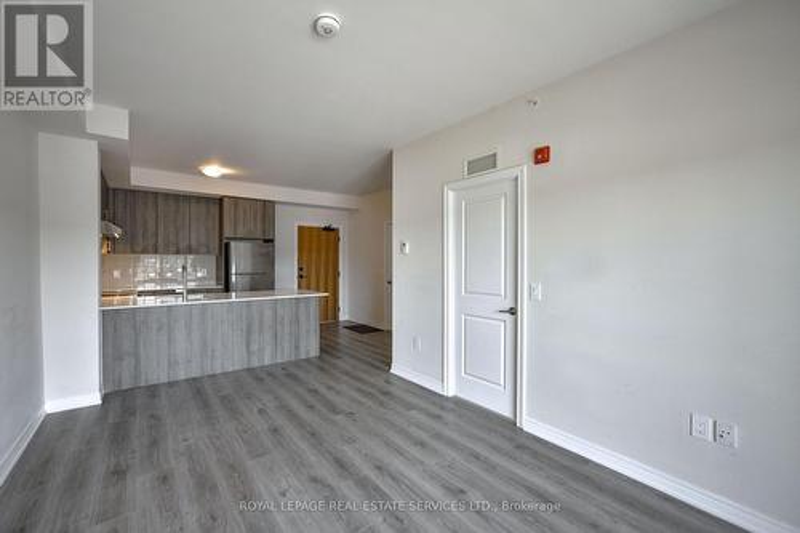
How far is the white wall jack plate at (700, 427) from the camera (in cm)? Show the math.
Endpoints: (701, 414), (701, 439)
True size: about 13.4 cm
Size in the image = 439 - 414 = 25 px
Focal length: about 350 px
Depth = focal length * true size / size in the image = 350 * 13.4 / 25 = 187.6 cm
